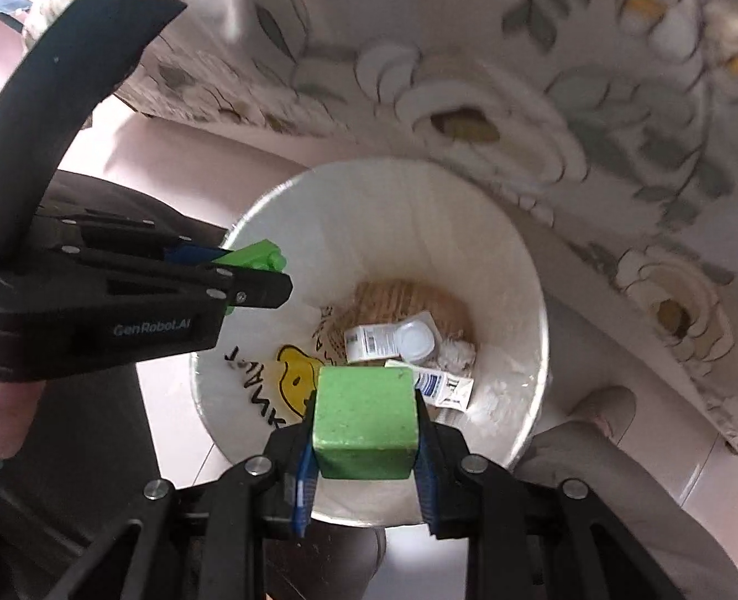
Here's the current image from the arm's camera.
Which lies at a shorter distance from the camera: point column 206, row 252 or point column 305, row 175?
point column 206, row 252

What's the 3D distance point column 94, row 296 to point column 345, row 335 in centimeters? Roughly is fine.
39 cm

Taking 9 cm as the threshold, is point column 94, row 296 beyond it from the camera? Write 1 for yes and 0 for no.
0

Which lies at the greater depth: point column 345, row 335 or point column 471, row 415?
point column 345, row 335

